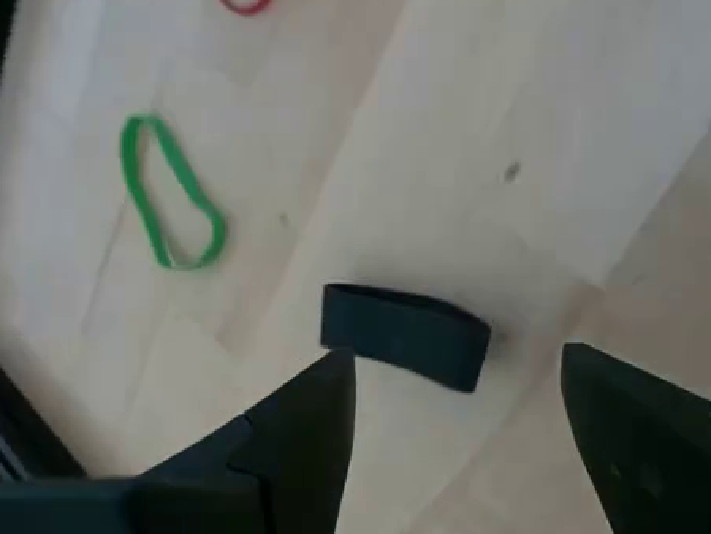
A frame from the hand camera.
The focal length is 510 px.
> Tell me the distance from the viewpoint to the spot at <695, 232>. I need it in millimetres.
118 mm
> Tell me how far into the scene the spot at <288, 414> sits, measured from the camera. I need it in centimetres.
7.4 cm
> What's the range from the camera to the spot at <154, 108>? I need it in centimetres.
21.5 cm
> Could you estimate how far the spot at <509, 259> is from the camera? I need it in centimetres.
14.4 cm
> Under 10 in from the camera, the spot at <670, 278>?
Yep
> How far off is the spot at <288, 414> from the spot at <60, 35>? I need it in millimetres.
244 mm
